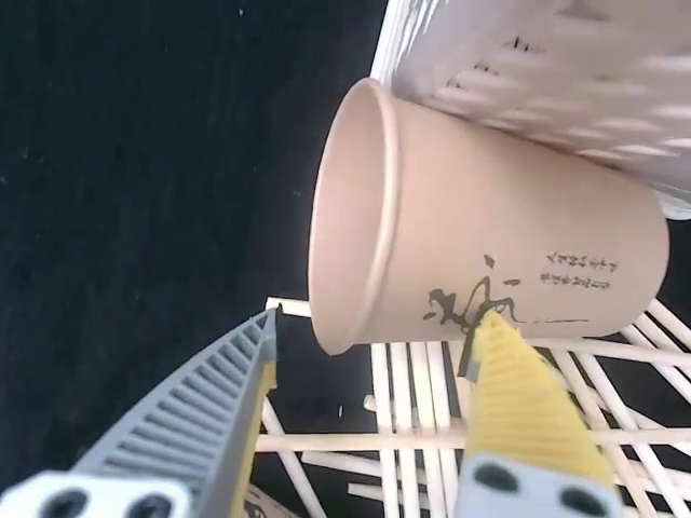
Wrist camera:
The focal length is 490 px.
the surface at 268,134 depth (from camera) (mm) = 187
the surface at 65,275 depth (from camera) (mm) = 183
the surface at 566,148 depth (from camera) (mm) = 137
the surface at 544,239 depth (from camera) (mm) = 128
the surface at 313,150 depth (from camera) (mm) = 189
